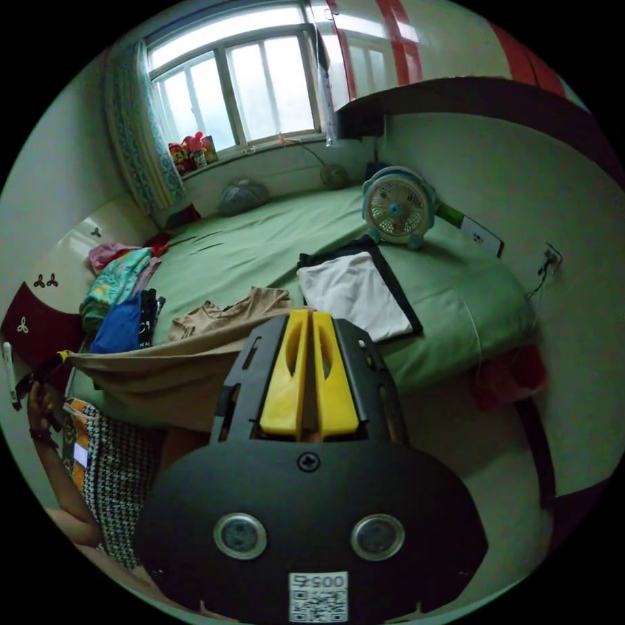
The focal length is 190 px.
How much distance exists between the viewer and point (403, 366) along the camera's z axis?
18.55 inches

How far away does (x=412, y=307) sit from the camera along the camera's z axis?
21.97 inches

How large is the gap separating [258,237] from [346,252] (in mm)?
613

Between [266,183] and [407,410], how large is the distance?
83.95 inches

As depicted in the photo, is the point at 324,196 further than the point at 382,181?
Yes

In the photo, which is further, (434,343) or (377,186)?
(377,186)

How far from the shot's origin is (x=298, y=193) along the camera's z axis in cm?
162.5

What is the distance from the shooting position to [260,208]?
151.7cm

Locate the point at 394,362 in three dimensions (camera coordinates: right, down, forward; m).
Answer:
(0.221, 0.134, 0.477)

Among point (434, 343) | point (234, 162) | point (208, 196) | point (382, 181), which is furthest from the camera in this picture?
point (208, 196)

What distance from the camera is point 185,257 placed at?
1.130m

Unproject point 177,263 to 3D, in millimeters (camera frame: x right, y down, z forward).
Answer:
(-924, -342, 1103)

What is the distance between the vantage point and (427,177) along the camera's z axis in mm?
1066

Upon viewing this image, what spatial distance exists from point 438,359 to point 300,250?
28.21 inches

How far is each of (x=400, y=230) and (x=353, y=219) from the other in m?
0.375

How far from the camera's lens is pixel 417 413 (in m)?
0.809

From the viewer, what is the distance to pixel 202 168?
1.377 meters

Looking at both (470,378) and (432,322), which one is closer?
(432,322)

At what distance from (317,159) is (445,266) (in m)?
1.606

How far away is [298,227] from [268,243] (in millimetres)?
231

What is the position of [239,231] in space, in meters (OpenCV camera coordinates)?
(-0.515, -0.574, 1.235)

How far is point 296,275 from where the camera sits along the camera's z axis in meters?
0.744

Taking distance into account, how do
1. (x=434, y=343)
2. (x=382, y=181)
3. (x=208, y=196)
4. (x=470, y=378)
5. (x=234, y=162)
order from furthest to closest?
(x=208, y=196) → (x=234, y=162) → (x=470, y=378) → (x=382, y=181) → (x=434, y=343)
